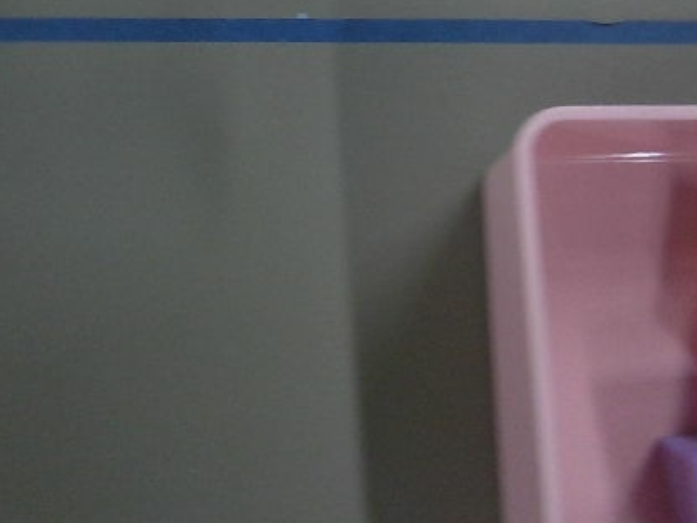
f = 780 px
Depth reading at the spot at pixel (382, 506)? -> About 346 mm
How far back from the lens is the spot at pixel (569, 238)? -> About 334 mm
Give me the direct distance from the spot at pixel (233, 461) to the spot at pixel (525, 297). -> About 158 mm
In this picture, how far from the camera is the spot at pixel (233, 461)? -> About 344 mm
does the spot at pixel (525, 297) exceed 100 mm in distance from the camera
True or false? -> True
